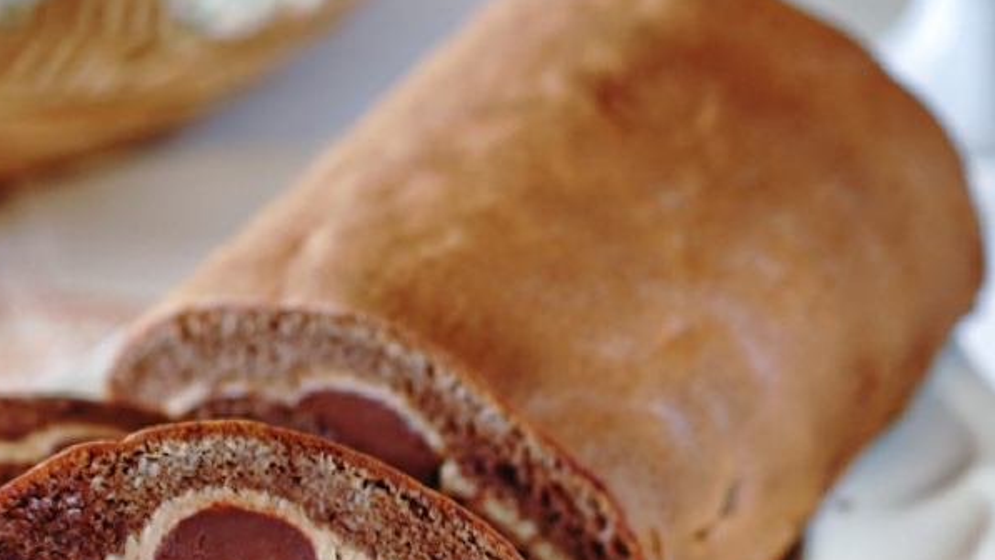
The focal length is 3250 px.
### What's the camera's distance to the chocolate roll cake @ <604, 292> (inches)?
19.8 in

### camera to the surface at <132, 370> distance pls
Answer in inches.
20.6 in

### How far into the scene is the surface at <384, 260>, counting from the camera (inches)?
19.7 in

